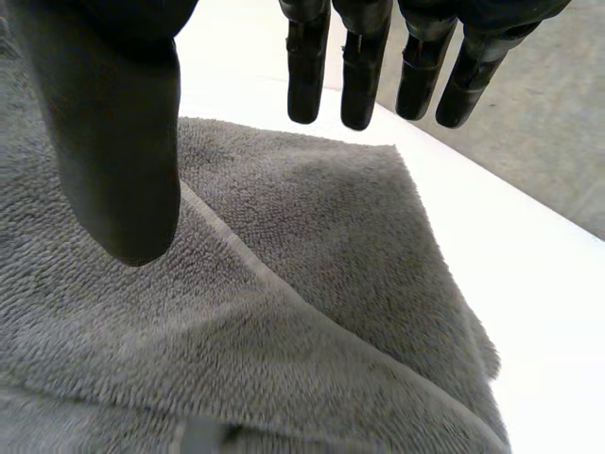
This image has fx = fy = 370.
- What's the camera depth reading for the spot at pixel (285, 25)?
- 29.4 inches.
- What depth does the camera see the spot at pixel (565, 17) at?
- 21.8 inches.
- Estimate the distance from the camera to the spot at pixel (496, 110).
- 25.7 inches.
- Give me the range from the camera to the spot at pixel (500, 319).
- 12.4 inches.
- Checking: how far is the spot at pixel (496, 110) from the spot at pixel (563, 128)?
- 4.6 inches.
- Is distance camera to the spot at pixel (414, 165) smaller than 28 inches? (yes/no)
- Yes.
